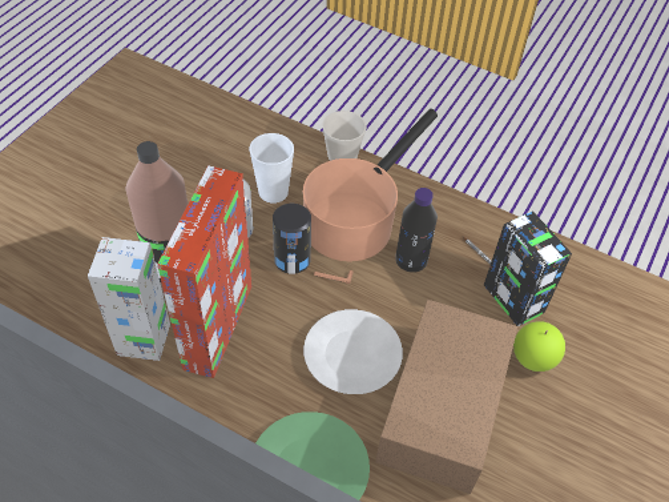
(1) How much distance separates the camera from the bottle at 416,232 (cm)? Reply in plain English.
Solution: In this image, the depth of the bottle at 416,232 is roughly 132 cm.
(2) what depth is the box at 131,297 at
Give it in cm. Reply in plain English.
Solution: Measured from the camera, the box at 131,297 is 114 cm away.
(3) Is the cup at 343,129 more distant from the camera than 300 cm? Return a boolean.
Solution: False
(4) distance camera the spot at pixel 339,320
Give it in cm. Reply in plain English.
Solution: From the look of it, the spot at pixel 339,320 is 132 cm from the camera.
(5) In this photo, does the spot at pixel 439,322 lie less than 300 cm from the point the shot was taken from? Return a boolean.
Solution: True
